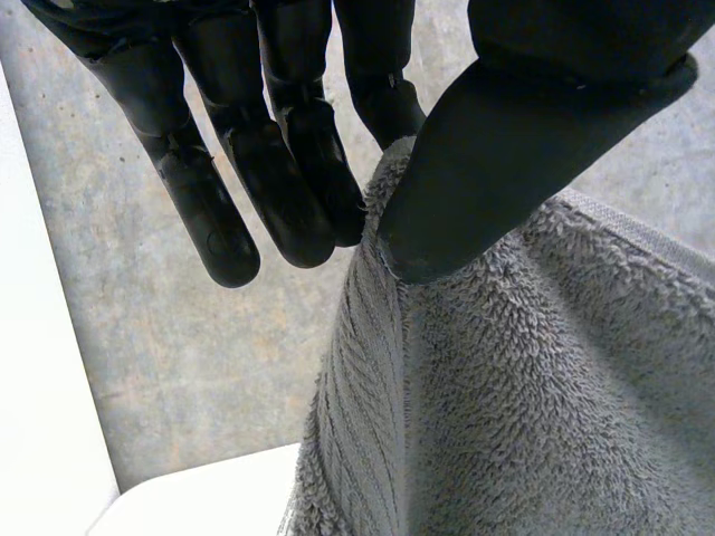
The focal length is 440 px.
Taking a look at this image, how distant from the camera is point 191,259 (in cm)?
64.3

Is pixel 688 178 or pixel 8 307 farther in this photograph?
pixel 688 178

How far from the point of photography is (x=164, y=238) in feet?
2.095

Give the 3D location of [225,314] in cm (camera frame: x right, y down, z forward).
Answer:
(-19.8, 6.3, 65.2)

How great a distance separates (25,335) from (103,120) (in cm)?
31.1

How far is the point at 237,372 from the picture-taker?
0.659 metres

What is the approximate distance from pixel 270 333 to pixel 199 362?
0.115m

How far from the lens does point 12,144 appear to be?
0.586 meters

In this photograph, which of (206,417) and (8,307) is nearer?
(8,307)

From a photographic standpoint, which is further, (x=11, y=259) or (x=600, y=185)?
(x=600, y=185)

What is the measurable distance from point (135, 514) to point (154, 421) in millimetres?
128

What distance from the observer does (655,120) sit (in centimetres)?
67.8

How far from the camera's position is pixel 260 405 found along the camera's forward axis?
0.665 metres

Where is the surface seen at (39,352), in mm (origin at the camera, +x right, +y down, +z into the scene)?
(-406, 103, 553)

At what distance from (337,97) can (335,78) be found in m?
0.027

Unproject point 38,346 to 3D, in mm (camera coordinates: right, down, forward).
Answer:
(-408, 96, 553)

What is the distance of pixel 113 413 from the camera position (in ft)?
2.135

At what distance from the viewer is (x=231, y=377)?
2.162 feet

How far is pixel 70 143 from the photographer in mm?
620

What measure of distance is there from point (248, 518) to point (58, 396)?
0.298 m

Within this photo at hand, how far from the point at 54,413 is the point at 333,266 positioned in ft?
1.347
